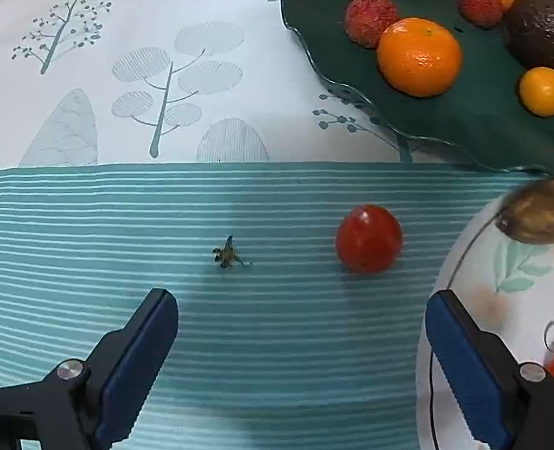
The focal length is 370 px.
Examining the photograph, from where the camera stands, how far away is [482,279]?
0.509 feet

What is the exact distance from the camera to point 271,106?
0.619 ft

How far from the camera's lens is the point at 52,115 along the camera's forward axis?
0.189m

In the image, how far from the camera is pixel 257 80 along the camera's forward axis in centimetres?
19.6

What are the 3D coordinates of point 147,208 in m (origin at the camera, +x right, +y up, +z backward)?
(-0.061, 0.007, -0.168)

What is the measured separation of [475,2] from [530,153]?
0.120 metres

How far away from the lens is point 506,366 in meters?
0.073

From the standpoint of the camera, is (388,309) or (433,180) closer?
(388,309)

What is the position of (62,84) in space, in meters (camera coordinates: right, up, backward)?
(-0.139, 0.086, -0.197)

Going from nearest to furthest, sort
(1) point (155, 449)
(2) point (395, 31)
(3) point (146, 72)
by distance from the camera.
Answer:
(1) point (155, 449) → (2) point (395, 31) → (3) point (146, 72)

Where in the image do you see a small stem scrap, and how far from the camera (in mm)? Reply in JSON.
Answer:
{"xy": [230, 254], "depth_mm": 160}

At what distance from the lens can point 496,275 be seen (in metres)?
0.155

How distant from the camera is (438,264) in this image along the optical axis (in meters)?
0.158

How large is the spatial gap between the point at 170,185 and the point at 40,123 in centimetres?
10.4

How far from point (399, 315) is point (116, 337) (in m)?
0.113

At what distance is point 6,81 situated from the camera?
20.1 centimetres

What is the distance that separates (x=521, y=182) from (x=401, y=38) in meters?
0.103

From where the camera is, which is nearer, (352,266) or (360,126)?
(352,266)
